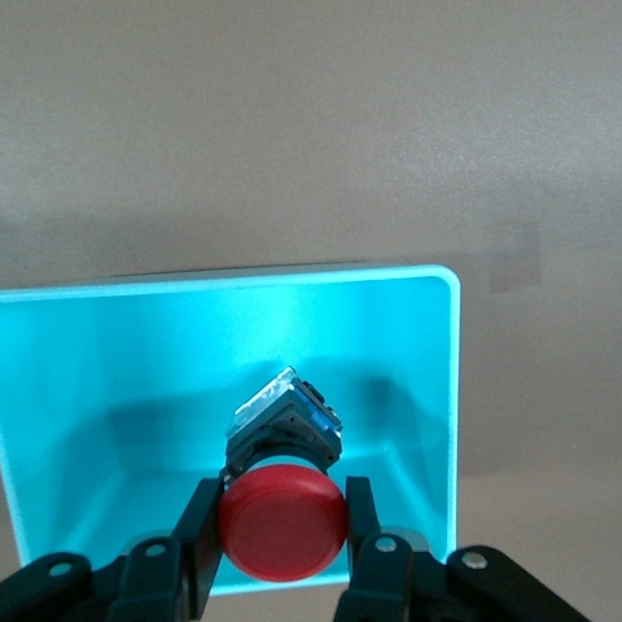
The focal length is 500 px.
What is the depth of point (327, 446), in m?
0.174
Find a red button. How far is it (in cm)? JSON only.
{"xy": [281, 515], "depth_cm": 13.8}
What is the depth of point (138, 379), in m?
0.218
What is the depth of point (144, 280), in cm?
20.5
